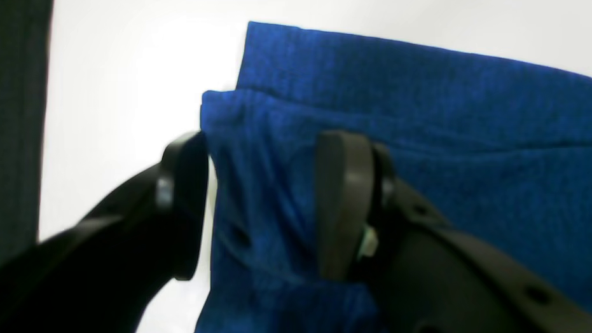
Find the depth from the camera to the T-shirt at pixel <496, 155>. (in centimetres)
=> 14.0 cm.
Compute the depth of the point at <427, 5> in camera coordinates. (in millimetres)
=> 146 mm.
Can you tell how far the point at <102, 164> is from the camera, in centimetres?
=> 15.1 cm.
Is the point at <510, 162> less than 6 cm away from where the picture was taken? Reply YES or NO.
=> NO.
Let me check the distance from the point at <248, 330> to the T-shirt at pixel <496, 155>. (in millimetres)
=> 117 mm.
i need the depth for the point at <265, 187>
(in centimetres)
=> 12.8 cm.
